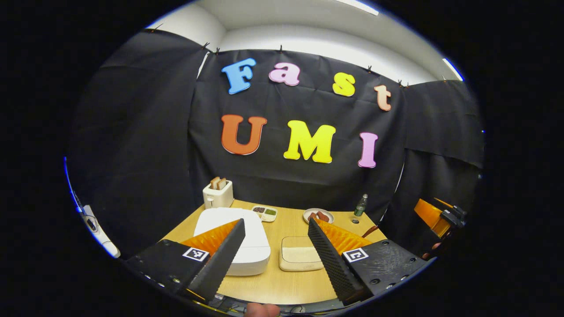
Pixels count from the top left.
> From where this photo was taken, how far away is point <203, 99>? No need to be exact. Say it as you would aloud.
eighty-one centimetres
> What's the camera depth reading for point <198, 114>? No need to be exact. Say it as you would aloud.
eighty-two centimetres
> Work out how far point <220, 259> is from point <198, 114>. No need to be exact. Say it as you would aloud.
one hundred three centimetres
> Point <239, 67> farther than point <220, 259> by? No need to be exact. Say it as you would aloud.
seventy-three centimetres
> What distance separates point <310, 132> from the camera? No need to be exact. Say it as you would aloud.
ninety-one centimetres
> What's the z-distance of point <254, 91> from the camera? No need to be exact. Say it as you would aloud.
eighty-five centimetres
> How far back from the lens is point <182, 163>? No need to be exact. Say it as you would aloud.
eighty-two centimetres
